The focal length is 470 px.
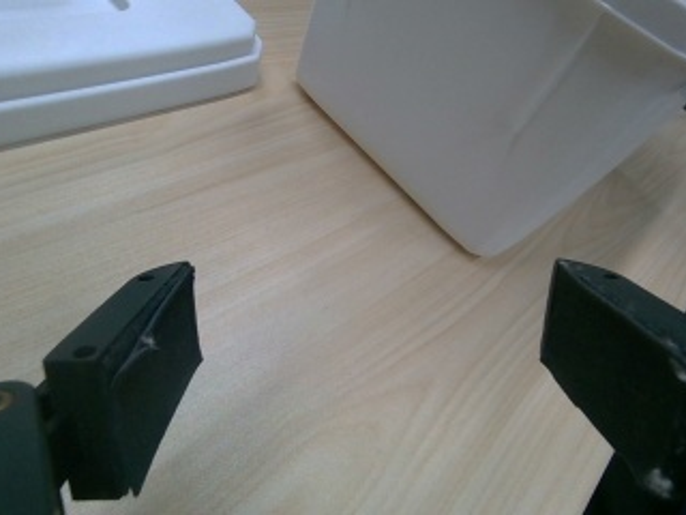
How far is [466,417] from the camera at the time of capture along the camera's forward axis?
0.670 feet

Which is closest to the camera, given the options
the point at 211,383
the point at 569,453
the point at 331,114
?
the point at 211,383

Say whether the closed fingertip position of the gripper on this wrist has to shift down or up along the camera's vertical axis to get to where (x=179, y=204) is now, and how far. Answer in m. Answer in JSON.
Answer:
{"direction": "up", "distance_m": 0.032}

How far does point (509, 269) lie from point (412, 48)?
0.133 m

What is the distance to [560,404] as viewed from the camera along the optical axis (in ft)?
0.741

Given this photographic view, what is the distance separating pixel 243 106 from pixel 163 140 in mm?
59

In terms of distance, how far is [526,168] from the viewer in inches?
8.53

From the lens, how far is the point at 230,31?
0.257 metres

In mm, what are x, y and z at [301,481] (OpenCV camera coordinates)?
(-15, 80, 164)

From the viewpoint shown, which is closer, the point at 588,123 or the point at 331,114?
the point at 588,123

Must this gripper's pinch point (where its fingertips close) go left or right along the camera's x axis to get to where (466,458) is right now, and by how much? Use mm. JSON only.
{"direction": "right", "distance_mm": 45}

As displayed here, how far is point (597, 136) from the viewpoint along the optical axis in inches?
7.60

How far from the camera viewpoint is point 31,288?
0.556 feet

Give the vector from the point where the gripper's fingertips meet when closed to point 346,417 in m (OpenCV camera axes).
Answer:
(-0.004, 0.056, 0.071)

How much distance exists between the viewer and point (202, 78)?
0.829 feet

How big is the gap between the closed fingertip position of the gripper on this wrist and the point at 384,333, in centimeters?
10.5

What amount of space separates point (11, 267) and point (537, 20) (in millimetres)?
225

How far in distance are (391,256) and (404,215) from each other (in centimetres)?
3.4

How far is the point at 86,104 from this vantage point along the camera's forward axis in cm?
21.6

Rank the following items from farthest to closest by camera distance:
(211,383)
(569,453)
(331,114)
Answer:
(331,114), (569,453), (211,383)

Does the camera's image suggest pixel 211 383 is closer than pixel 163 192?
Yes

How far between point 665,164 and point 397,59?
32.7cm

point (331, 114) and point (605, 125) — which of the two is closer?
point (605, 125)

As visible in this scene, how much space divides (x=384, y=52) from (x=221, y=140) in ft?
0.321

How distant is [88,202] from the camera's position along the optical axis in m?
0.199

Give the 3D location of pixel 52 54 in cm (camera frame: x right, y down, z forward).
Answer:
(-12.9, -9.0, 20.0)

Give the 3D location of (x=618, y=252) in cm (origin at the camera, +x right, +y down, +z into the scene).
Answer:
(18.2, -0.4, 31.3)
